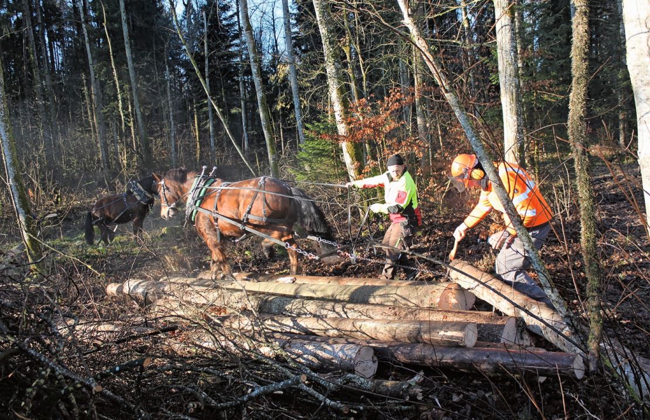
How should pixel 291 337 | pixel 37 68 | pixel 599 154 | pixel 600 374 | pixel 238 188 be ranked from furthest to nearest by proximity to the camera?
pixel 37 68
pixel 238 188
pixel 291 337
pixel 600 374
pixel 599 154

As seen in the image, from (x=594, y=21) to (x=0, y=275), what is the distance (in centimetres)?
2564

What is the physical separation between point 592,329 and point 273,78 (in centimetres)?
1251

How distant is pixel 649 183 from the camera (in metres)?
3.50

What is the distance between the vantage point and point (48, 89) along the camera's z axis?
67.5 ft

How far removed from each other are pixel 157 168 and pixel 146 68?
8.64 m

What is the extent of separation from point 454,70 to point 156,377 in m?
9.79

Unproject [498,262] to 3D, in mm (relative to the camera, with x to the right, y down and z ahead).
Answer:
(2048, 618, 5016)

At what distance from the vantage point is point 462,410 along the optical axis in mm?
3150

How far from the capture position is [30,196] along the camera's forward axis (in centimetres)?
1280

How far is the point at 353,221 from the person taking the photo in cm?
932

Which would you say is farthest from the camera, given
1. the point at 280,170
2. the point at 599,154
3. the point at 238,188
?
the point at 280,170

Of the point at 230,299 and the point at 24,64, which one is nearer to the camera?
the point at 230,299

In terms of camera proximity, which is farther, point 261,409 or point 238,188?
point 238,188

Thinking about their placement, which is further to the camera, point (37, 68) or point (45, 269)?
point (37, 68)

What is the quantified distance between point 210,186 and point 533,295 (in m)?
5.18

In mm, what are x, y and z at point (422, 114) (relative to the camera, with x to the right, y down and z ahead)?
(2698, -2650, 11766)

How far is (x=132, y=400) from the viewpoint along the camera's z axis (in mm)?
2906

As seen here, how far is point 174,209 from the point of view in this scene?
7953 mm

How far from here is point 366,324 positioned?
4324mm

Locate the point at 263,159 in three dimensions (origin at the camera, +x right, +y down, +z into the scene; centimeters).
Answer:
(-381, -312, 2622)

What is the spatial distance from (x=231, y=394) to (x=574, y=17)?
3.52m

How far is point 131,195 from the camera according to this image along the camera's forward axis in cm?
932
